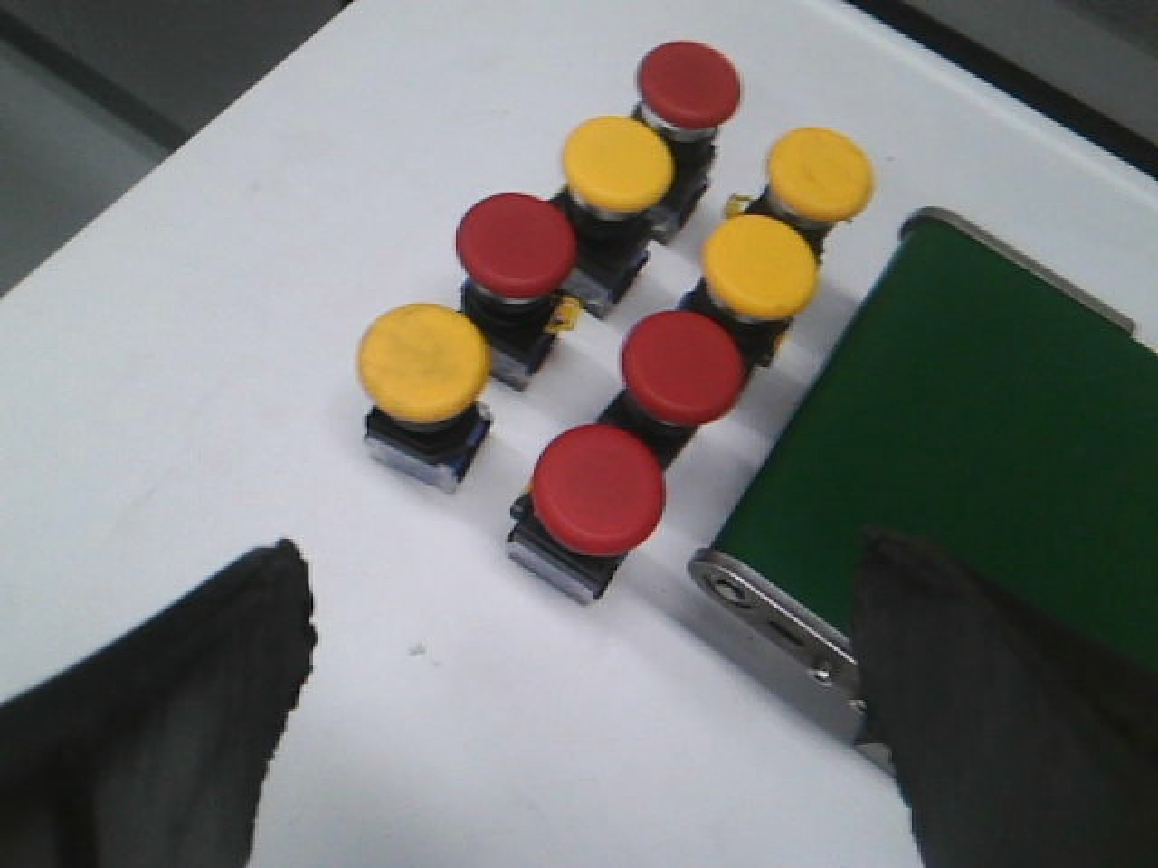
Q1. How must the red button @ (597, 483) translate in the camera frame (left/right, up/down, forward/back) to arrive where the yellow button @ (424, 357) is? I need it in millimetres.
A1. 51 left, 36 up, 10 forward

Q2. Estimate the width of the red button @ (597, 483): is it above 90 millimeters? Reply YES or NO.
A2. NO

Q3. Quick one: the yellow button @ (424, 357) narrower than 20 millimeters? Reply YES or NO.
A3. NO

